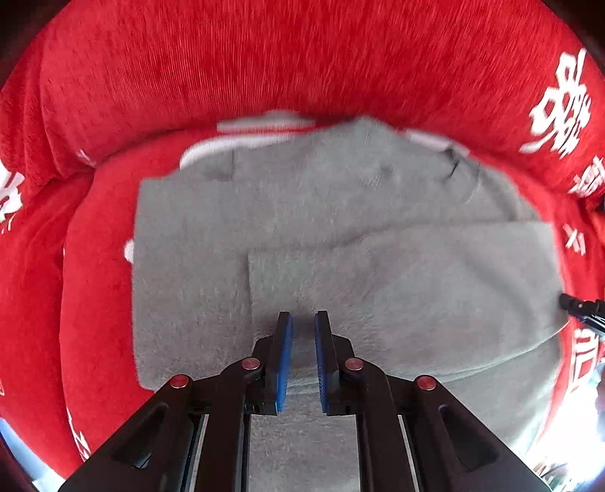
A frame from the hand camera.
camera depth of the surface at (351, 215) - 7 in.
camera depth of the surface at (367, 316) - 5 in.
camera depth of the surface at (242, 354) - 5 in.
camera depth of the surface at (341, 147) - 7 in.
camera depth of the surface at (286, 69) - 5 in.
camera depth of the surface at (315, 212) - 6 in.
